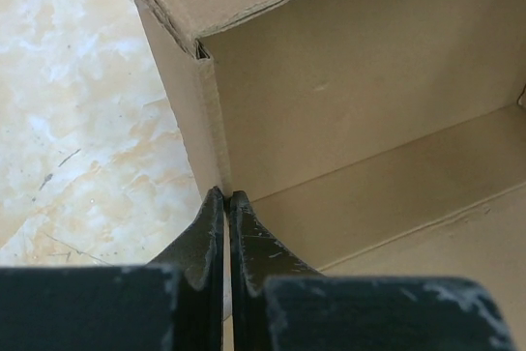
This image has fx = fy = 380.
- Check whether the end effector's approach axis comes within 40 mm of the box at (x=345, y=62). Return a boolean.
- false
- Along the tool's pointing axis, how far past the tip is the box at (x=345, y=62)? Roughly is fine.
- about 8 cm
